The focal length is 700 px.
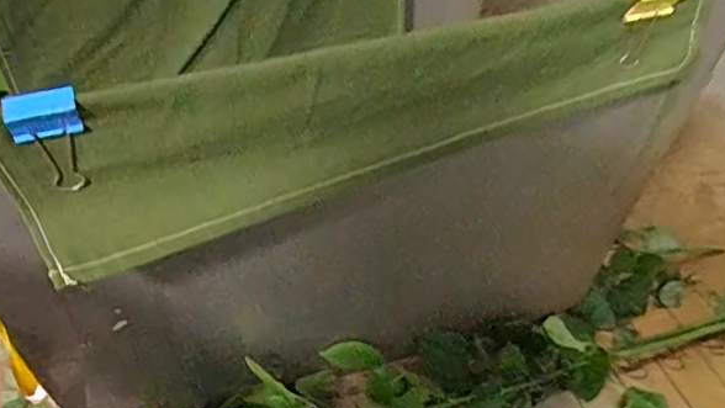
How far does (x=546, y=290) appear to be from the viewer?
651mm

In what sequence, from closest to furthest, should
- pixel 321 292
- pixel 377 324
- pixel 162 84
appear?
pixel 162 84 → pixel 321 292 → pixel 377 324

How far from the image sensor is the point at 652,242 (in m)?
0.797

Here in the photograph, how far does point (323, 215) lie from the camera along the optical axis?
0.443 metres

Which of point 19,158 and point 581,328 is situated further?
point 581,328

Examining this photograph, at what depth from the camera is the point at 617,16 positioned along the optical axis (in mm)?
414

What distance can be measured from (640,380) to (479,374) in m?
0.176

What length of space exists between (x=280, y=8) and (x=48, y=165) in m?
0.408

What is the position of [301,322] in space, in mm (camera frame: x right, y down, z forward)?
(-51, 98, 571)

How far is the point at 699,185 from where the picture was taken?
871 millimetres

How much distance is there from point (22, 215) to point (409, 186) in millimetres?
232

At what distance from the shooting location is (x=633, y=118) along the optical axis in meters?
0.499

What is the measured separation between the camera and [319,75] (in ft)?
1.194

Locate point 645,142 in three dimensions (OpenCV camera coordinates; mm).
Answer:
(210, -46, 528)

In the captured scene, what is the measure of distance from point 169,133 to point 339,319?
27.6cm

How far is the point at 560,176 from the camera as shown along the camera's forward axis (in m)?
0.526

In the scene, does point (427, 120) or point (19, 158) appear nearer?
point (19, 158)

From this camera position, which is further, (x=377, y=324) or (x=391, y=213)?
(x=377, y=324)

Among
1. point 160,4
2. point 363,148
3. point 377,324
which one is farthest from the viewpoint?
point 160,4

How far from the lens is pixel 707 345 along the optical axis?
720mm

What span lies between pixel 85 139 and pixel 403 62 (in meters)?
0.168

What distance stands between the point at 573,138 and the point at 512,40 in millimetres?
123

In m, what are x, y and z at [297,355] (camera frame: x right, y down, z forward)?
(-0.057, 0.134, 0.610)
